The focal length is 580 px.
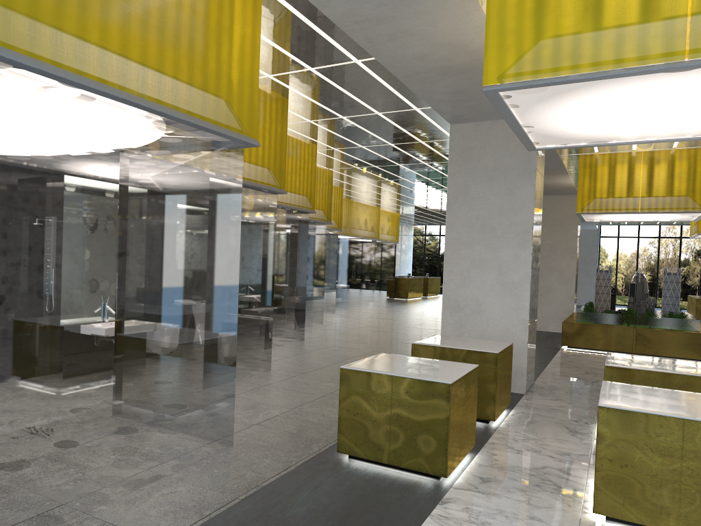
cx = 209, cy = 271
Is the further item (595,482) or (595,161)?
(595,161)

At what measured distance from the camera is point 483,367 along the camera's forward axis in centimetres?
894

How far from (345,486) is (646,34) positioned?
5055 millimetres

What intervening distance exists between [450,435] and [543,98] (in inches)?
144

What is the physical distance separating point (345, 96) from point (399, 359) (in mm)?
6635

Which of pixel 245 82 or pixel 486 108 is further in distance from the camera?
pixel 486 108

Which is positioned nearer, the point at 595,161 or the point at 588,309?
the point at 595,161

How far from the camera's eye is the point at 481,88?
9573mm

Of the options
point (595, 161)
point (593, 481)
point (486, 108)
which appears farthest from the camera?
point (595, 161)

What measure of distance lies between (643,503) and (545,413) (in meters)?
4.78

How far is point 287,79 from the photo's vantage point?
36.8 ft

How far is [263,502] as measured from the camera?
5832 millimetres

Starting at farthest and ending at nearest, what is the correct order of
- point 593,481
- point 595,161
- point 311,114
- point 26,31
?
point 595,161
point 311,114
point 593,481
point 26,31

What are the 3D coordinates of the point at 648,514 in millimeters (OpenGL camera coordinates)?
(4047, -2230, -5383)

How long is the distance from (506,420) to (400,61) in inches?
230

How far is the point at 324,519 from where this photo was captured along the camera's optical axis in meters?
5.50

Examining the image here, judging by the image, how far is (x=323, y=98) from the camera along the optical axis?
41.0 feet

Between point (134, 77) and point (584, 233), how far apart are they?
44901 millimetres

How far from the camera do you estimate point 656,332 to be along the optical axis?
1670 cm

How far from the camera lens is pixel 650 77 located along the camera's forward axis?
5.13 m

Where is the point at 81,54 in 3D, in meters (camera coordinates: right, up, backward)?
(-1.08, 1.87, -5.02)

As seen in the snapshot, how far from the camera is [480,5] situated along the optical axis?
657 centimetres

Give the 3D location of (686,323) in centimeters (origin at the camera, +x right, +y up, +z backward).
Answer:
(1356, -147, -1658)
